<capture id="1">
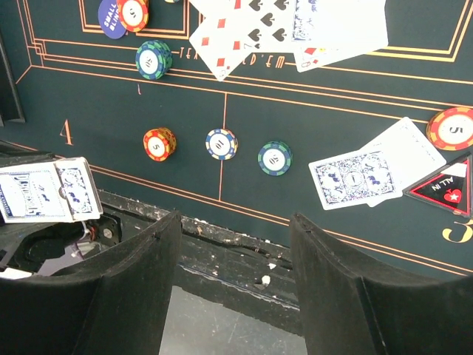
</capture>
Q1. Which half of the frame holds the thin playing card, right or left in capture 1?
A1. Right.

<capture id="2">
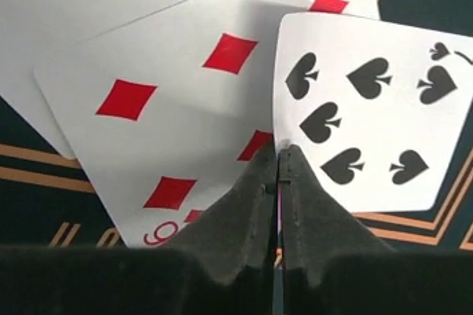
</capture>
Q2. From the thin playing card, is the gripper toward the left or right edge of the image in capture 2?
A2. Left.

